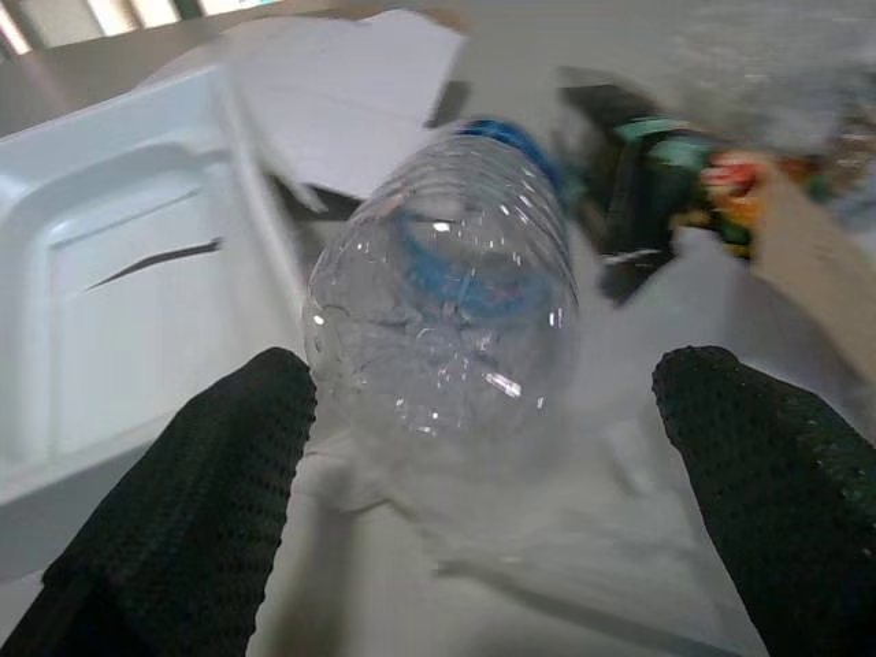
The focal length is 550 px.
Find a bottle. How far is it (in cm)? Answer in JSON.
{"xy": [442, 307], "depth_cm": 11.2}
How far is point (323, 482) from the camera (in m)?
0.129
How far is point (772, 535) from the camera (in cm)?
6.8
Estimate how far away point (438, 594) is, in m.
0.108
